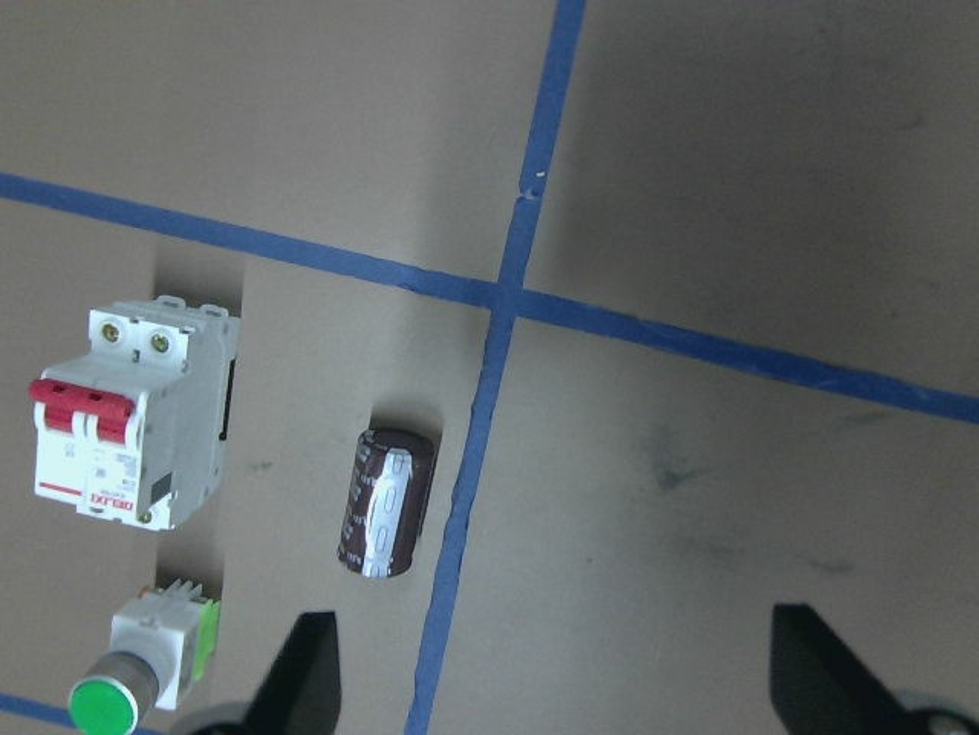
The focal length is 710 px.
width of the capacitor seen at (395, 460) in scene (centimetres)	2.9
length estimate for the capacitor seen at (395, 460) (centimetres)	5.6
